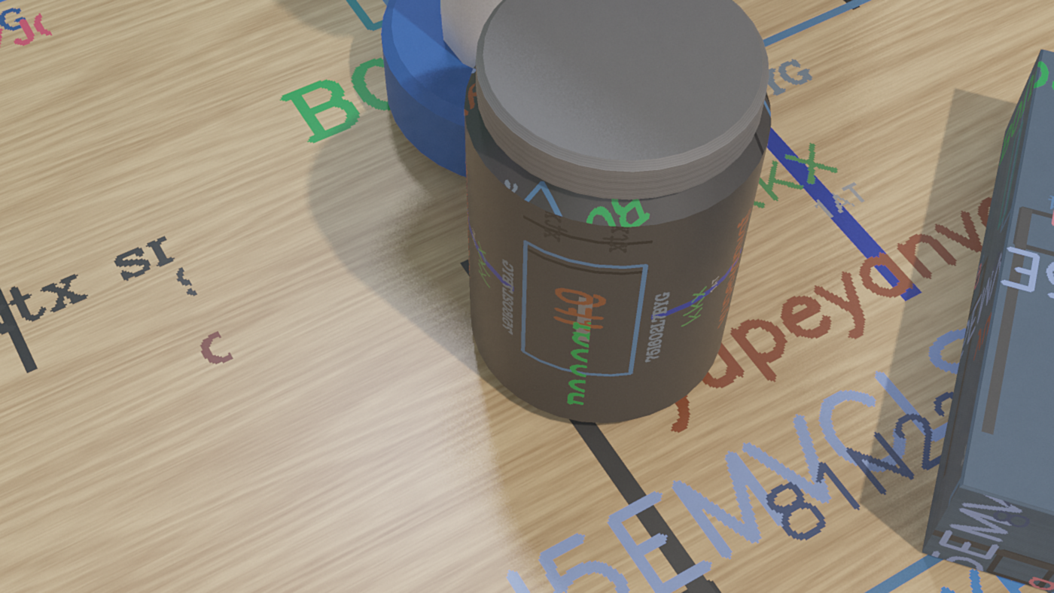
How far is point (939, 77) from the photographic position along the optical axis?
0.546m

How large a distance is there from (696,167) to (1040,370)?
0.442ft

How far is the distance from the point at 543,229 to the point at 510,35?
52 mm

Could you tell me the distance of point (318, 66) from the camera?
1.786 feet

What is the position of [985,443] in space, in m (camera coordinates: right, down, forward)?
(0.130, 0.042, 0.402)

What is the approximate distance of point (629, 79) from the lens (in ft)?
1.209

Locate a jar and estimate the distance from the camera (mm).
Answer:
(610, 196), 361 mm

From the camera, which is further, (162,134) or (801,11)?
(801,11)

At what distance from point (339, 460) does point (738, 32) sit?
181 mm

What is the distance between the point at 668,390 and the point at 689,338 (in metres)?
0.027

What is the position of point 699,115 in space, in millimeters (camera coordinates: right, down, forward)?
(44, -46, 362)

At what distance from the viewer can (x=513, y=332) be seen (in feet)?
1.395

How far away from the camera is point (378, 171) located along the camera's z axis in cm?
51.5

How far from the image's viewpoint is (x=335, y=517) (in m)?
0.435

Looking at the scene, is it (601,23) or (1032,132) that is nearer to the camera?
(601,23)

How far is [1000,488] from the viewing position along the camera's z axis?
0.394 meters

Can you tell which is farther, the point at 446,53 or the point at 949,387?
the point at 446,53

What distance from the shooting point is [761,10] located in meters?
0.566
